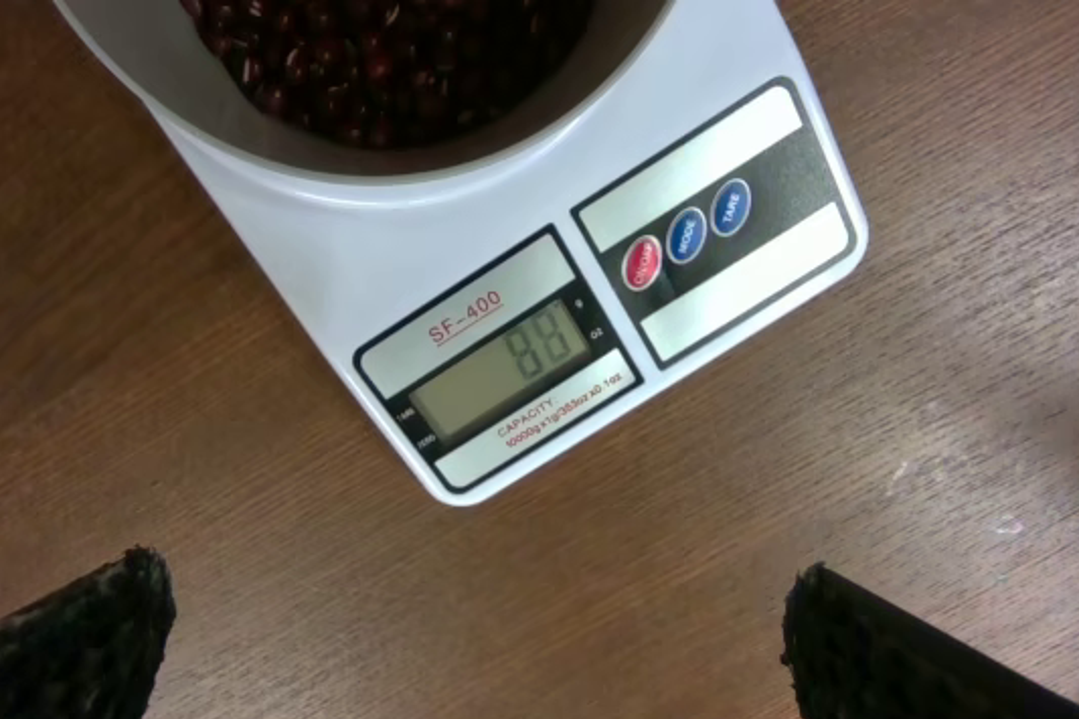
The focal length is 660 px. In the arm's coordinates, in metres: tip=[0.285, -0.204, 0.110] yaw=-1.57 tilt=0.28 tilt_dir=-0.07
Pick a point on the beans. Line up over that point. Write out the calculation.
Beans: pixel (369, 59)
Where the gripper would land: (481, 419)
Gap right in the image ≈ -0.026 m
Gap up in the image ≈ 0.091 m
Image right, in the arm's axes = (cos(yaw), sin(yaw)) = (cos(-1.57), sin(-1.57)) = (0.001, -1.000)
Image up, in the arm's axes = (-sin(yaw), cos(yaw)) = (1.000, 0.001)
Move = gap right × image right + gap up × image up = -0.026 × (0.001, -1.000) + 0.091 × (1.000, 0.001) = (0.091, 0.026) m
Target = tip + move = (0.285, -0.204) + (0.091, 0.026) = (0.376, -0.178) m
Distance to move = √(0.091² + 0.026²) = 0.095 m
Lined up already (within 0.02 m)? 0.095 ≥ 0.02, so no
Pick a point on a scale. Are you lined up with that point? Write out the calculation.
Scale: pixel (733, 304)
Where the gripper would land: (481, 419)
Gap right in the image ≈ 0.074 m
Gap up in the image ≈ 0.035 m
Image right, in the arm's axes = (cos(yaw), sin(yaw)) = (cos(-1.57), sin(-1.57)) = (0.001, -1.000)
Image up, in the arm's axes = (-sin(yaw), cos(yaw)) = (1.000, 0.001)
Move = gap right × image right + gap up × image up = 0.074 × (0.001, -1.000) + 0.035 × (1.000, 0.001) = (0.035, -0.074) m
Target = tip + move = (0.285, -0.204) + (0.035, -0.074) = (0.320, -0.278) m
Distance to move = √(0.035² + (-0.074)²) = 0.082 m
Lined up (within 0.02 m)? 0.082 ≥ 0.02, so no
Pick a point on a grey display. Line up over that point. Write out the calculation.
Grey display: pixel (523, 375)
Where the gripper would land: (481, 419)
Gap right in the image ≈ 0.013 m
Gap up in the image ≈ 0.013 m
Image right, in the arm's axes = (cos(yaw), sin(yaw)) = (cos(-1.57), sin(-1.57)) = (0.001, -1.000)
Image up, in the arm's axes = (-sin(yaw), cos(yaw)) = (1.000, 0.001)
Move = gap right × image right + gap up × image up = 0.013 × (0.001, -1.000) + 0.013 × (1.000, 0.001) = (0.013, -0.013) m
Target = tip + move = (0.285, -0.204) + (0.013, -0.013) = (0.298, -0.217) m
Distance to move = √(0.013² + (-0.013)²) = 0.018 m
Lined up already (within 0.02 m)? 0.018 < 0.02, so yes
